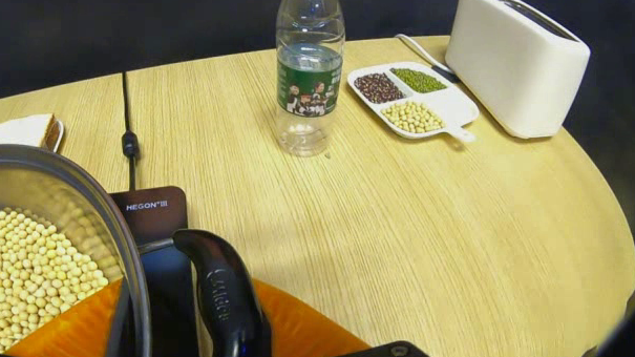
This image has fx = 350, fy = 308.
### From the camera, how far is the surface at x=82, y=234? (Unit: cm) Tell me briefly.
Around 15.6 centimetres.

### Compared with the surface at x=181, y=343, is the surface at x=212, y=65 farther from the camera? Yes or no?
Yes.

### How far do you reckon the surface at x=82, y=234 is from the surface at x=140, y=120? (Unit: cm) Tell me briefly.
Around 26.8 centimetres, point to point.

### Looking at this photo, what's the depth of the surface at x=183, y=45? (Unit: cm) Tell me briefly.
51.5 centimetres from the camera.

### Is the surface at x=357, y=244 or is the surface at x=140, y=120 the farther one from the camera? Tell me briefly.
My answer is the surface at x=140, y=120.

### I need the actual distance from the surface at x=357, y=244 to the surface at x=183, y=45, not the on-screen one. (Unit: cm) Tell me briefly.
It comes to 47.7 centimetres.

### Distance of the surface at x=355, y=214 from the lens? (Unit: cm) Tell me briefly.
Estimated at 31.8 centimetres.

